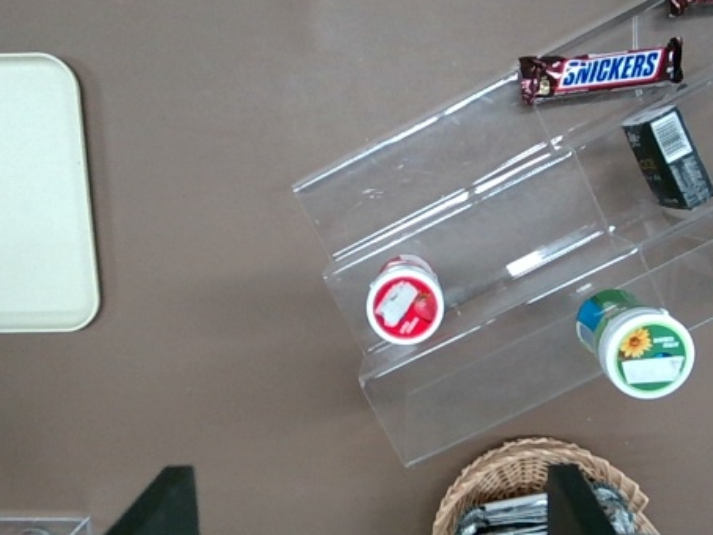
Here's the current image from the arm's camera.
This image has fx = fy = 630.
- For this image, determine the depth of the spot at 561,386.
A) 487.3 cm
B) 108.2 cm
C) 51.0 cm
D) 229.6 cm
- C)
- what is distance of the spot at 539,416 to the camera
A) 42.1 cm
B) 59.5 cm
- B)
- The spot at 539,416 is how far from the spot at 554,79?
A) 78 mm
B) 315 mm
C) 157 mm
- B)
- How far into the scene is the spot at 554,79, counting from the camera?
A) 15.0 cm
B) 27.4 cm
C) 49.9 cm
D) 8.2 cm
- C)
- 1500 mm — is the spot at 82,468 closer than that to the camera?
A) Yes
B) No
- A)
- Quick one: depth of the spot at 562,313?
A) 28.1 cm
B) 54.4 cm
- B)
